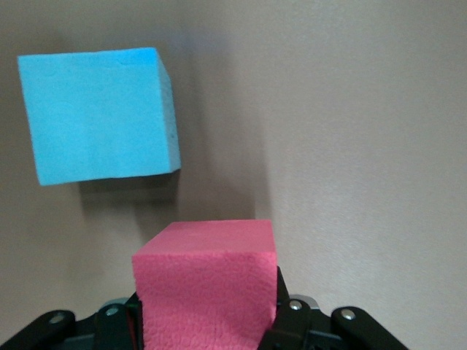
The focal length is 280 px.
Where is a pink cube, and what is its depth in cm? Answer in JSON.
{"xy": [206, 273], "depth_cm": 11.3}
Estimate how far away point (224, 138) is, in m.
0.189
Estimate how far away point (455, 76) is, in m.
0.180
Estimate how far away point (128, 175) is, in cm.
13.1
